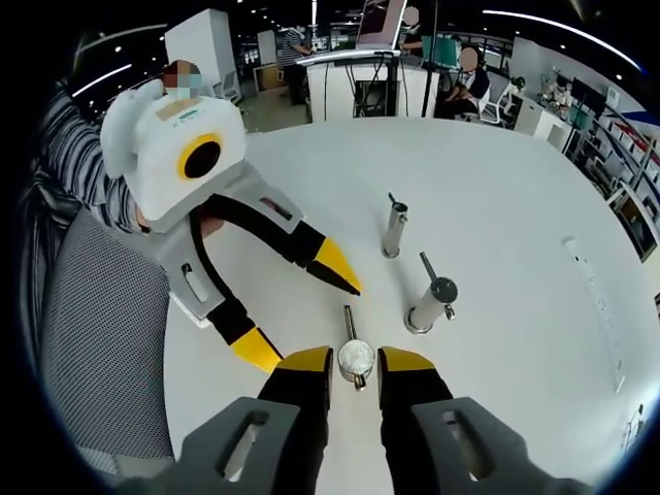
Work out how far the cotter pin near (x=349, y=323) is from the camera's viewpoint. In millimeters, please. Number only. 174
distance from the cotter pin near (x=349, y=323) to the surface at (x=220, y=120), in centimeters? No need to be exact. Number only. 17
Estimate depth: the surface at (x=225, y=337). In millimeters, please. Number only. 107
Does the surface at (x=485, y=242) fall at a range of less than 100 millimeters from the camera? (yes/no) No
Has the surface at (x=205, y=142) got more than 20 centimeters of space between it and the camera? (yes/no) No
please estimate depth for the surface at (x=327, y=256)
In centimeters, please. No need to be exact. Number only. 15
